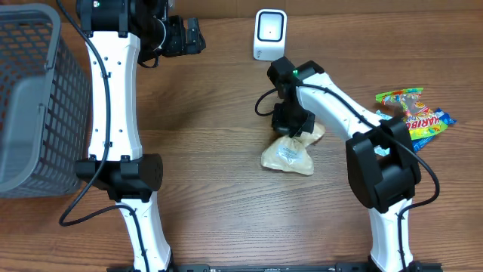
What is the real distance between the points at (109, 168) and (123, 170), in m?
0.078
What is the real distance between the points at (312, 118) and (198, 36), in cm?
34.5
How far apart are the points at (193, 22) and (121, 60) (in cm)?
22.3
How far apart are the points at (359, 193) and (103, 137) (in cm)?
39.8
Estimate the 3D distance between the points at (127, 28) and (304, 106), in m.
0.348
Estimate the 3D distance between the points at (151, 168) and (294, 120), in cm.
37.4
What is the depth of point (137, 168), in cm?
47.7
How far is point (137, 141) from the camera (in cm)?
51.4
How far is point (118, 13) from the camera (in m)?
0.464
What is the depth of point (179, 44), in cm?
63.1
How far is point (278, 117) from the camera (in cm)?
83.4
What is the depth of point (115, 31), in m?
0.466
